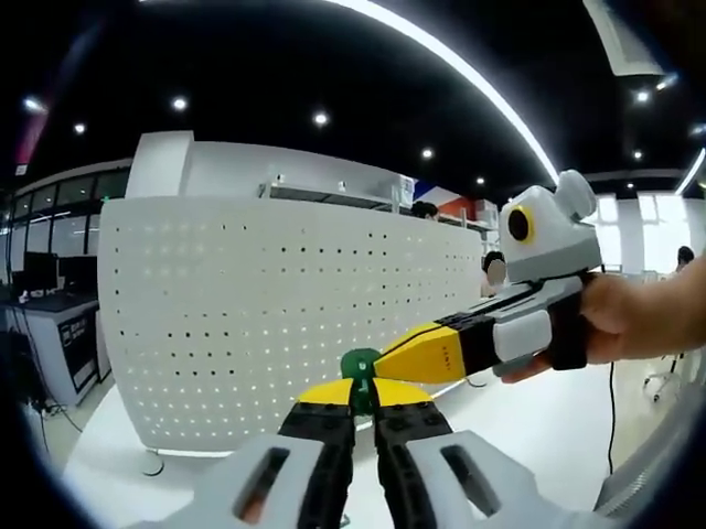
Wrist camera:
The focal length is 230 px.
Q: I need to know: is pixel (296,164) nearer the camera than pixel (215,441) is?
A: No
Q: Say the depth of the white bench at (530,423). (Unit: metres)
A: 0.27
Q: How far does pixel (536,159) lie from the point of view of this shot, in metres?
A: 2.90
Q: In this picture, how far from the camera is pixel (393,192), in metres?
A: 2.68
